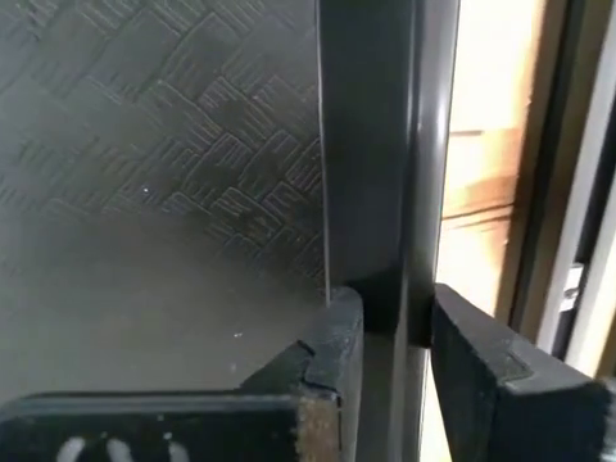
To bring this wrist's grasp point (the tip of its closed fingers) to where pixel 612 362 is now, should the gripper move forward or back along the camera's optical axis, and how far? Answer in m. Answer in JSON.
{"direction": "forward", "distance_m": 0.046}

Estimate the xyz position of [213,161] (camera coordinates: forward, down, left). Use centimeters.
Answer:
(9.8, -1.6, 2.1)

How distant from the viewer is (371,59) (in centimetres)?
7.7

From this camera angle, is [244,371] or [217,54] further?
[244,371]

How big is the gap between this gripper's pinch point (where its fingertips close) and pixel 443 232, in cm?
3.0

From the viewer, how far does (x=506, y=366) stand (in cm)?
6.1

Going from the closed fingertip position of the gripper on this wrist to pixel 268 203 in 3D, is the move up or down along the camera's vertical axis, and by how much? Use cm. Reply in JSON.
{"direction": "up", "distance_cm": 2.5}

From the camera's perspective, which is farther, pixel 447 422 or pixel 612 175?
pixel 612 175

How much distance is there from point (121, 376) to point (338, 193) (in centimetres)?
7.4

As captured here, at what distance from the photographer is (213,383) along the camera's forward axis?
11.3 centimetres

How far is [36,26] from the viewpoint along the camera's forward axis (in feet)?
0.270

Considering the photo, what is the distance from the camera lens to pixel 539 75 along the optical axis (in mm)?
107

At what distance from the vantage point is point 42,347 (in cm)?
10.6

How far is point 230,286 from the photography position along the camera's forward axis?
0.107 metres

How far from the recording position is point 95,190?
97 millimetres

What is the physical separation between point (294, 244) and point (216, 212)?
0.020m

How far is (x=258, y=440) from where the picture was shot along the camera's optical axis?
0.116ft

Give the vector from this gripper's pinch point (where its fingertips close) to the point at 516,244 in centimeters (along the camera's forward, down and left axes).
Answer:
(2.1, -1.4, -4.5)

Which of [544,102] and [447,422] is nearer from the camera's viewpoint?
[447,422]

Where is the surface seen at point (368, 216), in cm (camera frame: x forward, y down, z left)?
(8.5, -0.3, -1.3)

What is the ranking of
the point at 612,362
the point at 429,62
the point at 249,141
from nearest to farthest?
the point at 429,62, the point at 249,141, the point at 612,362

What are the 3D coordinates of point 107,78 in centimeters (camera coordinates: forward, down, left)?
(8.9, -3.1, 4.0)

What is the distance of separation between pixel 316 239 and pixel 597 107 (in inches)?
3.01

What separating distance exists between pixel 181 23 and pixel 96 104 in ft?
0.080

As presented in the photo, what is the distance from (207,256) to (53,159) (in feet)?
0.124

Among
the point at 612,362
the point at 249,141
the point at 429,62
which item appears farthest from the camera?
the point at 612,362
